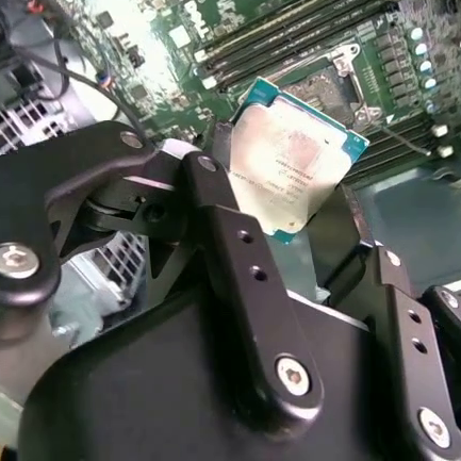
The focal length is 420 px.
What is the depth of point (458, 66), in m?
0.326
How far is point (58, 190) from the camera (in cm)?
8.2
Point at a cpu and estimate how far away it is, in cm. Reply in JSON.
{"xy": [287, 168], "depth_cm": 15.1}
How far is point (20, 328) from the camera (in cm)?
6.3
